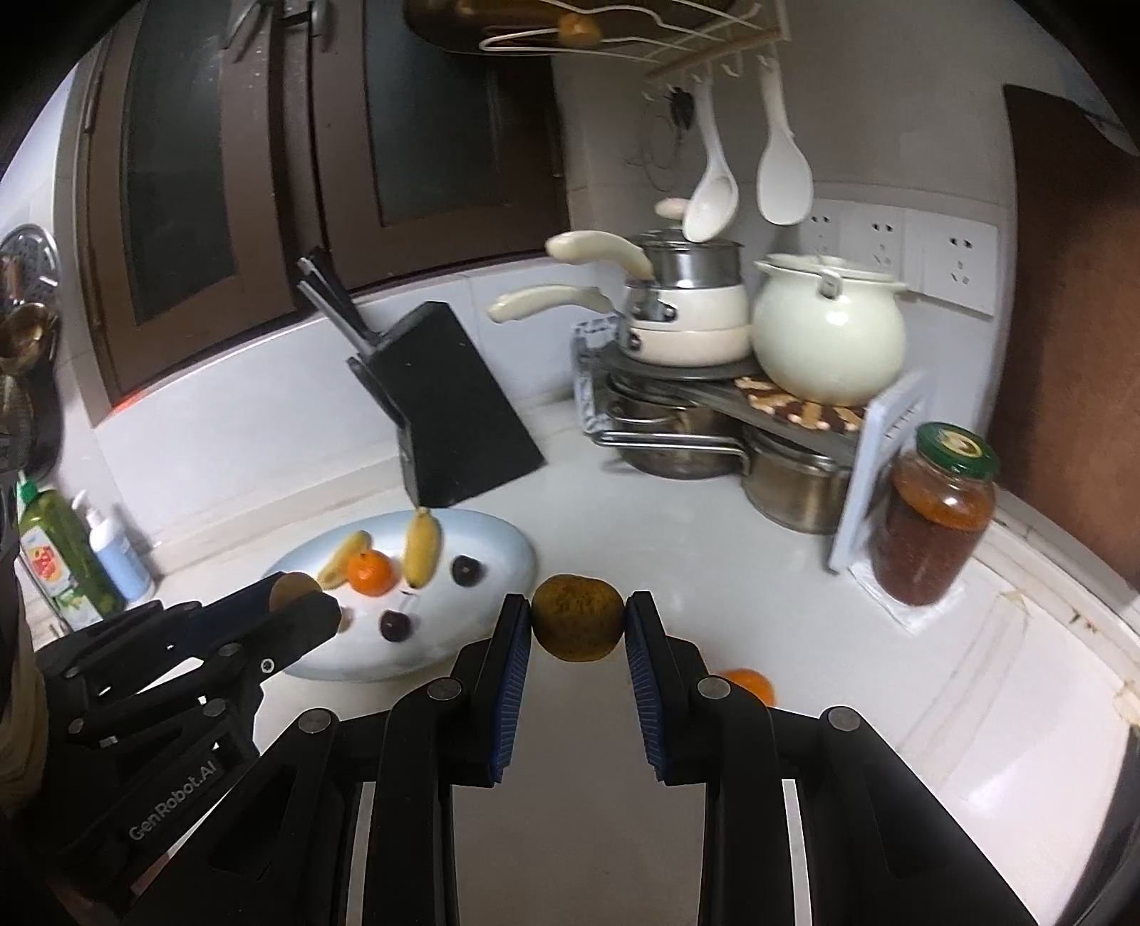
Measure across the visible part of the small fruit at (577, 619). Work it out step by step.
Real size ~ 2.4 cm
Edges: (577, 575), (577, 661)
Size in the image = 661 - 575 = 86 px
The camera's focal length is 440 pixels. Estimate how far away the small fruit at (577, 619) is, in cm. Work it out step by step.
Distance from the camera = focal length * real size / size in the image = 440 * 2.4 / 86 = 12.3 cm
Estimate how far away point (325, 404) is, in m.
0.49
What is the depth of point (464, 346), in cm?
43.8
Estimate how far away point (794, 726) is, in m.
0.07
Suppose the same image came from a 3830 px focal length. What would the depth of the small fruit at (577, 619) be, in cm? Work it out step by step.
Distance from the camera = focal length * real size / size in the image = 3830 * 2.4 / 86 = 106.9 cm
